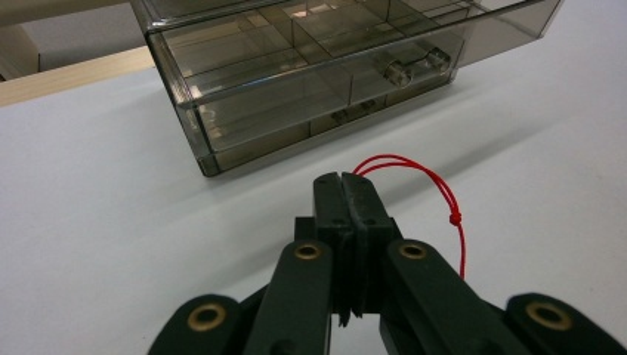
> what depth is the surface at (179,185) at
0.225 meters
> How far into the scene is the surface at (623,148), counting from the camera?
0.244 meters
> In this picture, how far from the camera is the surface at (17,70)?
1.398 meters
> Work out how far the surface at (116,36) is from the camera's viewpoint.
1.930 meters
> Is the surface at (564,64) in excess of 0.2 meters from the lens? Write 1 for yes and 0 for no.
1
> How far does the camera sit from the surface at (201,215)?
0.208 meters
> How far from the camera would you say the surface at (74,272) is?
0.183 meters
